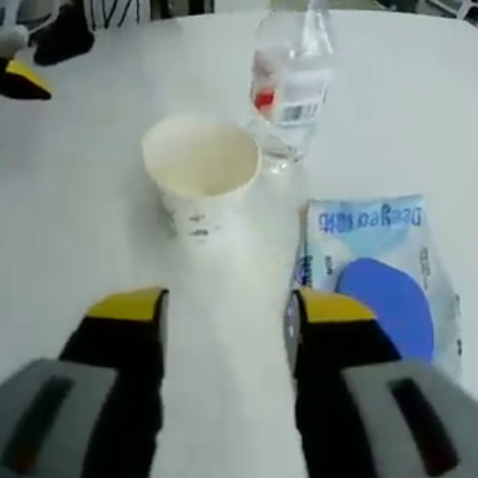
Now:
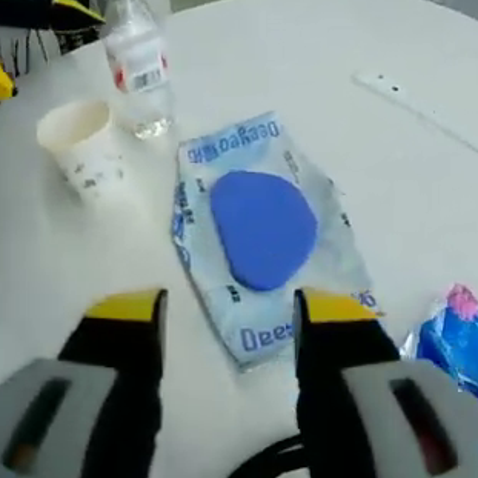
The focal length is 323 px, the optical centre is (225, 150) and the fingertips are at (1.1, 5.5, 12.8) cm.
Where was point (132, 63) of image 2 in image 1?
[291, 90]
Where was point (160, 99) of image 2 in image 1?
[301, 137]
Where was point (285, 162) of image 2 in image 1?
[419, 260]
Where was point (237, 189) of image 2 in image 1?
[367, 282]
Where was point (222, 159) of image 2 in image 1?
[355, 234]
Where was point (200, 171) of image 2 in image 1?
[330, 245]
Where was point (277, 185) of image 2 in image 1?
[407, 287]
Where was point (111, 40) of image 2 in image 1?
[272, 50]
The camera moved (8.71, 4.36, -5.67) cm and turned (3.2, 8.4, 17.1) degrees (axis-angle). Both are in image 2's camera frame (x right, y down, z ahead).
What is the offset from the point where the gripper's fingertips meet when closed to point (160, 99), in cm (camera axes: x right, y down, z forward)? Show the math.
Match in image 1: (301, 137)
Lens distortion: small
Corrected for the turn = (301, 137) rotated by (-3.2, -8.4, -17.1) degrees = (249, 141)
Disparity in x = 249 - 160 = 89 px
Pixels from centre = 249 - 225 = 24 px
Depth = (focal length × move right - pixels from centre × move ahead) / disparity = (323 × 8.71 - 24 × (-5.67)) / 89 = (2813.33 - (-136.08)) / 89 = 2949.41 / 89 = 33.1 cm
Right of the camera ≈ -6.8 cm
Down from the camera ≈ -5.4 cm
From the fingertips = (right, down, depth) - fingertips = (-6.8, -5.4, 33.1) - (1.1, 5.5, 12.8) = (-7.9, -10.9, 20.3) cm
Would closing now pinch that exact spot? no
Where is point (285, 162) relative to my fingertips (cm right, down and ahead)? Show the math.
Match in image 1: (419, 260)
Lens distortion: too large to triangulate
Depth by eye ≈ 28.2 cm
Right of the camera = (x - centre x) × depth / focal length = (285 - 225) × 28.2 / 323 = 5.2 cm
Down from the camera = (y - centre y) × depth / focal length = (162 - 150) × 28.2 / 323 = 1.0 cm
From the fingertips = (right, down, depth) - fingertips = (5.2, 1.0, 28.2) - (1.1, 5.5, 12.8) = (4.1, -4.5, 15.4) cm
Would closing now pinch that exact spot? no
